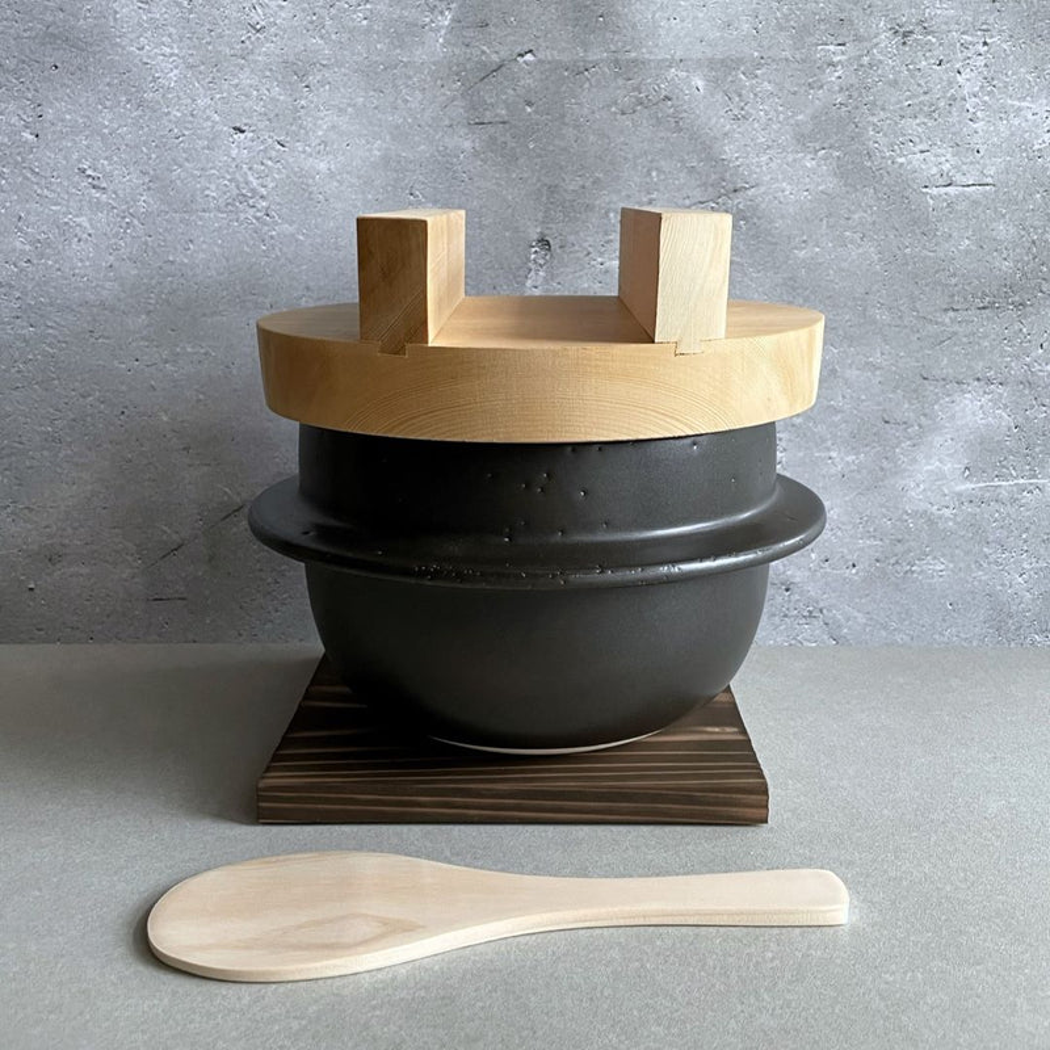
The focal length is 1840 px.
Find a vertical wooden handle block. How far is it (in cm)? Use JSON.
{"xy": [676, 273], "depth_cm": 61.9}
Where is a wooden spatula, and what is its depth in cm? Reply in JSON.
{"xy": [436, 910], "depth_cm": 61.0}
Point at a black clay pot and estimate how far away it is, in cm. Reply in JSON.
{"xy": [537, 576], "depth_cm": 62.5}
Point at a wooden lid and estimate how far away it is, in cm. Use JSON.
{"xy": [541, 343], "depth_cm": 62.6}
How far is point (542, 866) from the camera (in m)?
0.65
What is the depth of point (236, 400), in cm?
84.3
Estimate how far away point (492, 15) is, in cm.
79.8
